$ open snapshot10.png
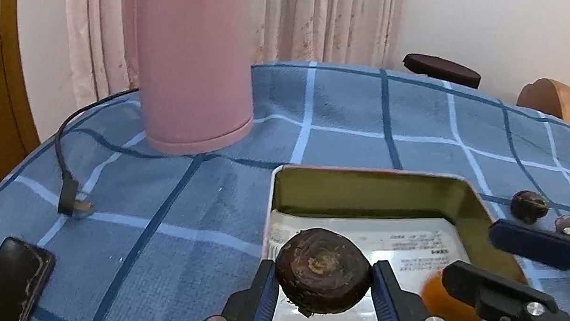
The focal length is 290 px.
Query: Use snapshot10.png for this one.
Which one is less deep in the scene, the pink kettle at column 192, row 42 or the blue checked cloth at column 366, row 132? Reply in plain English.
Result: The pink kettle is closest.
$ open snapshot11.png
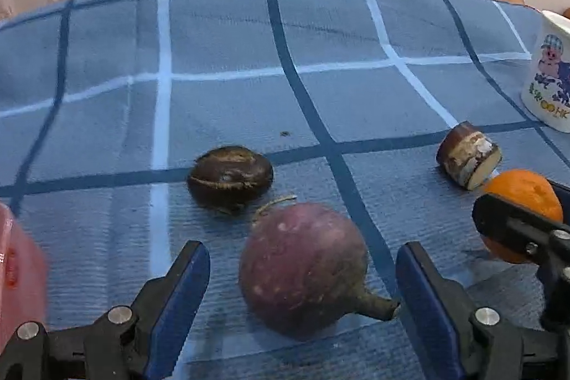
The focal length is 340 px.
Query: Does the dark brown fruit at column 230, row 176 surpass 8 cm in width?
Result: No.
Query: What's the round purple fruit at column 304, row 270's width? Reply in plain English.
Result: I'd estimate 4.8 cm.
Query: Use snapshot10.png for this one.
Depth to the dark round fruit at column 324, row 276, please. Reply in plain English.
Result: Somewhere near 10.5 cm.
